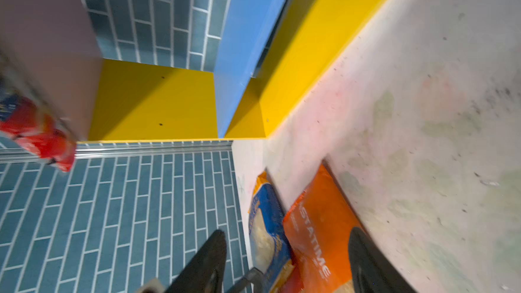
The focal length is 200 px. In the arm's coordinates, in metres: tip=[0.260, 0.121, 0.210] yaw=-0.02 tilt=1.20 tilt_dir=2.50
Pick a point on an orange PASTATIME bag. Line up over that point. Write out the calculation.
Orange PASTATIME bag: at (319, 222)
Spot straight below the gripper: (476, 193)
Error right in the image ≈ -0.175 m
Error up in the image ≈ -0.070 m
Image right, in the arm's axes = (cos(yaw), sin(yaw)) = (cos(-0.02), sin(-0.02)) = (1.000, -0.020)
Image up, in the arm's axes = (-sin(yaw), cos(yaw)) = (0.020, 1.000)
Move = error right × image right + error up × image up = -0.175 × (1.000, -0.020) + (-0.070) × (0.020, 1.000) = (-0.176, -0.067) m
Goal = tip + move = (0.260, 0.121) + (-0.176, -0.067) = (0.084, 0.054) m
Length of the move = √((-0.176)² + (-0.067)²) = 0.188 m
Lined up before the move (within 0.02 m)? 0.188 ≥ 0.02, so no
